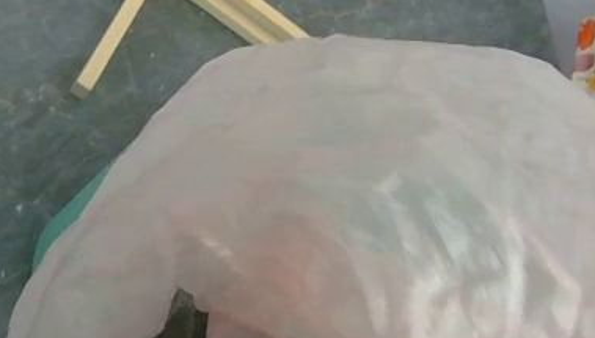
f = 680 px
**Say which is more distant from the camera: pixel (60, 175) or pixel (229, 36).**
Pixel (229, 36).

**Can you tell if pixel (57, 88) is closer to the camera than pixel (299, 27)? Reply YES or NO.**
YES.

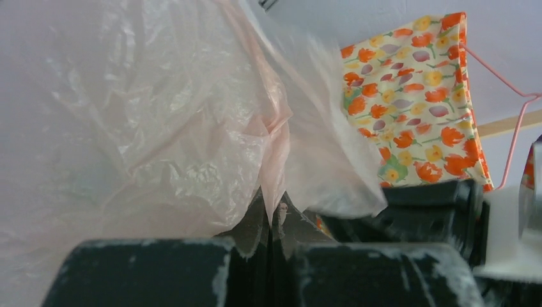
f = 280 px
**Say which is more distant from the camera: pixel (414, 183) or pixel (332, 36).**
Pixel (332, 36).

**Can you tell if pixel (296, 27) is closer to the camera than pixel (498, 142)? Reply YES or NO.**
NO.

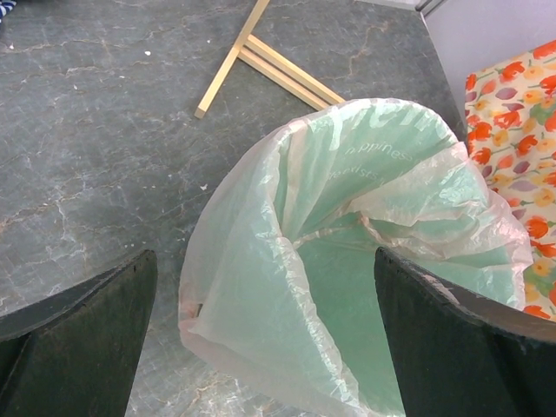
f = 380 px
**Say which is more distant from the camera: pixel (225, 275) or pixel (352, 27).**
Pixel (352, 27).

**Can you tell if pixel (406, 332) is closer to the camera than pixel (487, 248)? Reply YES or NO.**
YES.

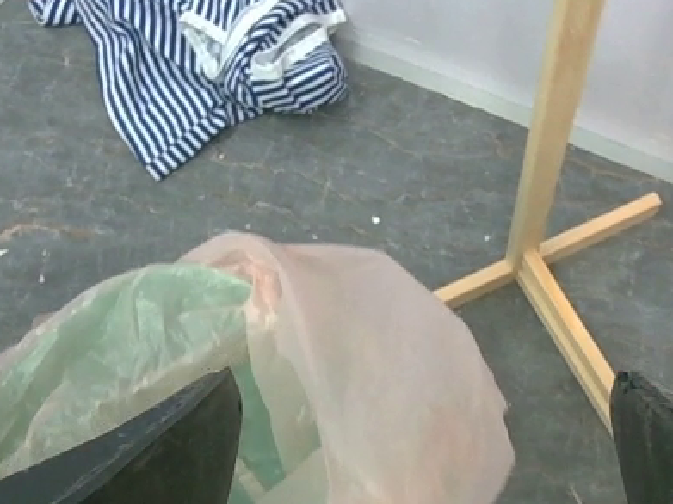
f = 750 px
**Say which is more distant from the camera: pixel (303, 28) or pixel (512, 332).**
Pixel (303, 28).

**Can you tell if pixel (298, 269) is closer to the camera than pixel (396, 100)? Reply YES or NO.**
YES.

